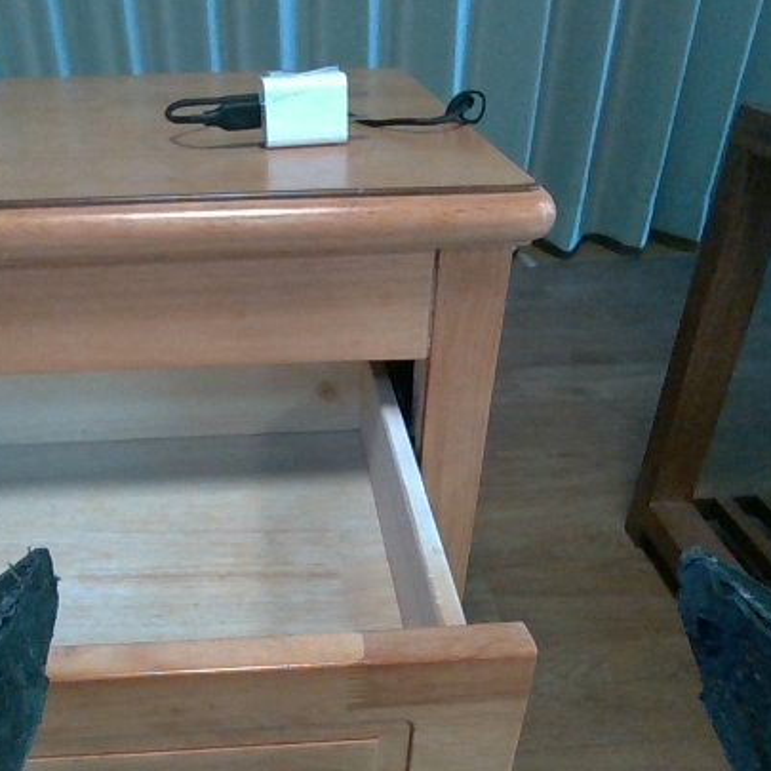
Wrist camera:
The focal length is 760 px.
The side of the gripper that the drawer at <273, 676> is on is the left.
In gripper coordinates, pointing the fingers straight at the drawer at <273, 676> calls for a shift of 1.5 centimeters to the left and 12.6 centimeters down.
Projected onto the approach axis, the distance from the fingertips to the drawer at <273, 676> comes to 8.7 centimeters.
